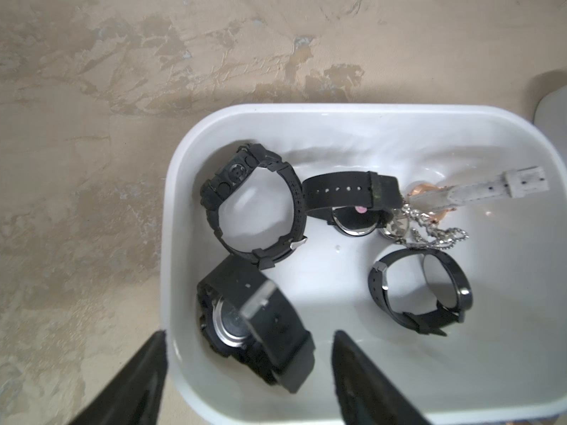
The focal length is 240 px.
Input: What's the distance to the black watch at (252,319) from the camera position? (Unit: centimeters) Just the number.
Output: 11.3
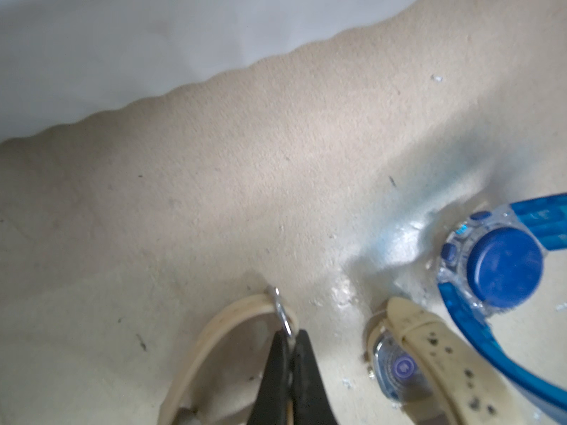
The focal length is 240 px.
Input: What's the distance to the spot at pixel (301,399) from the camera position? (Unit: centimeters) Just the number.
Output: 6.4
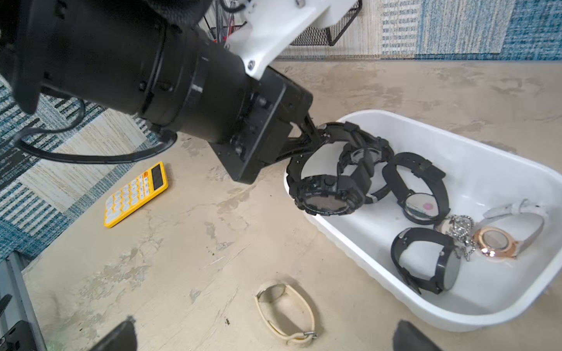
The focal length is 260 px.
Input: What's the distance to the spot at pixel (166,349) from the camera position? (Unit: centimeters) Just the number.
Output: 29.4
